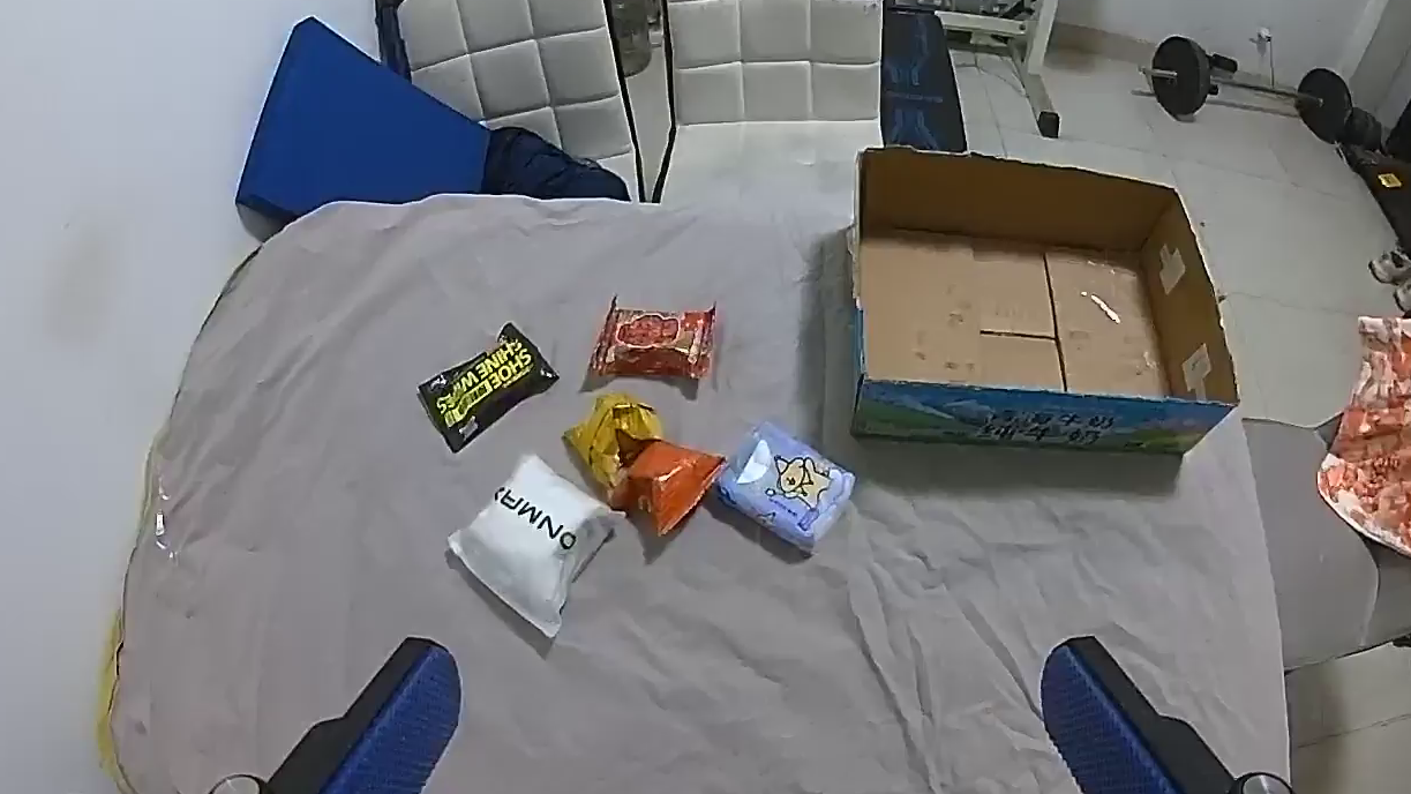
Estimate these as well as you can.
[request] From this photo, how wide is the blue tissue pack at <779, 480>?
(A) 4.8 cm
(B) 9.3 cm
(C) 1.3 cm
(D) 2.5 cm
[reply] (B)
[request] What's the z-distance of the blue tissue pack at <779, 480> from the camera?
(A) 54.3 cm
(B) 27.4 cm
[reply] (A)
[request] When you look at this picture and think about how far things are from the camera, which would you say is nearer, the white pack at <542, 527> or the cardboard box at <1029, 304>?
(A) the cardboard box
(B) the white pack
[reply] (B)
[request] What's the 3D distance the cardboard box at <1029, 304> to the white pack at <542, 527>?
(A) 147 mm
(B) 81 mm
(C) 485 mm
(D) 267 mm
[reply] (C)
